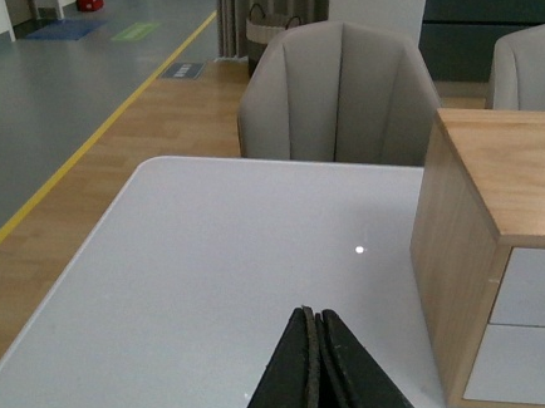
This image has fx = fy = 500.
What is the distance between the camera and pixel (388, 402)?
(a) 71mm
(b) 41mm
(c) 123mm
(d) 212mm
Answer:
a
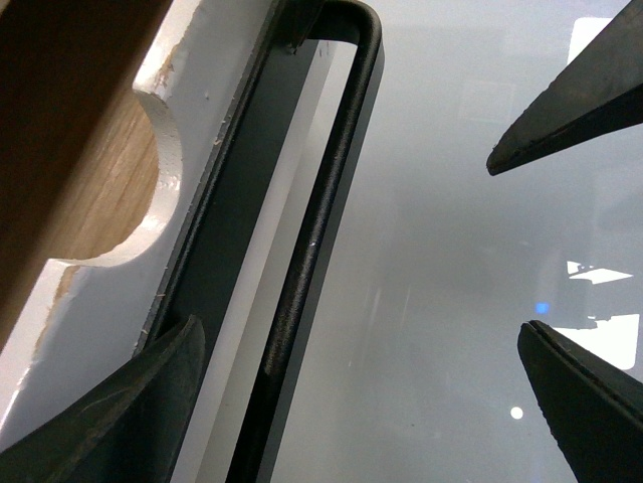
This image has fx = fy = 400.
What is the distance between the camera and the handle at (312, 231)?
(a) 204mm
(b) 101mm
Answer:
b
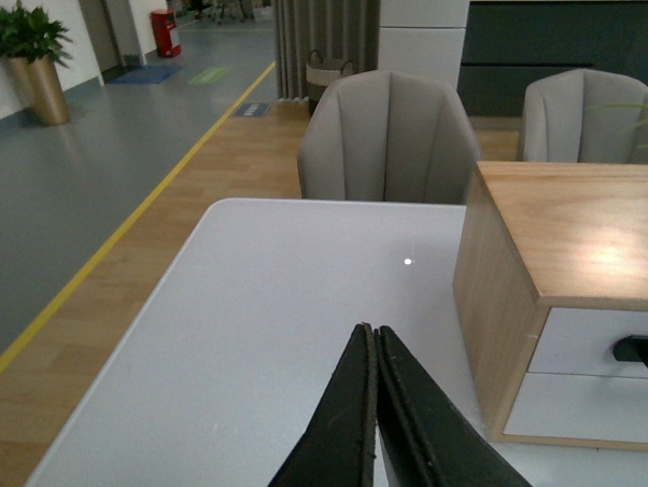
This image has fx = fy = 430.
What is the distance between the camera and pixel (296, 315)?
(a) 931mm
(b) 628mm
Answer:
b
